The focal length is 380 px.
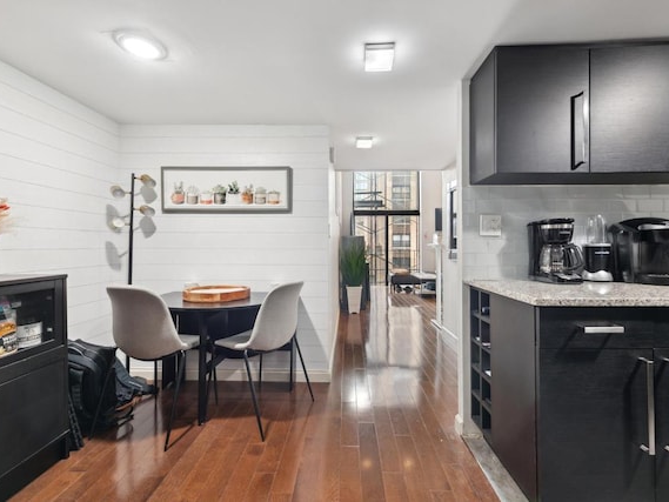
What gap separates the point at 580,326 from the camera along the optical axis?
1.54 m

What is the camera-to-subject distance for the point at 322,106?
2.95 metres

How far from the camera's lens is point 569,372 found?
156 cm

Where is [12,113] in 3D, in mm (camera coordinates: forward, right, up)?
(2354, -1941, 829)

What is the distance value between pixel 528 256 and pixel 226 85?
7.38ft

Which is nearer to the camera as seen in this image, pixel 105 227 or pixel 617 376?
pixel 617 376

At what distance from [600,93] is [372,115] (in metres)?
1.61

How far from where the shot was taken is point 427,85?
2.55 m

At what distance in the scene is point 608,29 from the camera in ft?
6.19

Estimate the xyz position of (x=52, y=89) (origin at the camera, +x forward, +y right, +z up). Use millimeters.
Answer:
(2661, -1924, 1099)

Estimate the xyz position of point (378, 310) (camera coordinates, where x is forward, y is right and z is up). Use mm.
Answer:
(6917, 787, -1079)

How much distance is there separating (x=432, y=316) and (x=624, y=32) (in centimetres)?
490

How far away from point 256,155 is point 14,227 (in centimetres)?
179

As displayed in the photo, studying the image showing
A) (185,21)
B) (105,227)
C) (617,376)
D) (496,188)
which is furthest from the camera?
(105,227)

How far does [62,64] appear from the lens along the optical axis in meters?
2.30

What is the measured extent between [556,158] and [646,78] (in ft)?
1.98

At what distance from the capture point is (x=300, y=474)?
200 centimetres

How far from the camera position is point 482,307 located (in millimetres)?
2264

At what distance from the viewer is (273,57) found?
7.20ft

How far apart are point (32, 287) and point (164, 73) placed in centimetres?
144

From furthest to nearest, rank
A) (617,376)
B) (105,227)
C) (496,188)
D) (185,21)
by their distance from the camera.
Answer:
(105,227), (496,188), (185,21), (617,376)

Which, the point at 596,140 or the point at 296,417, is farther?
the point at 296,417
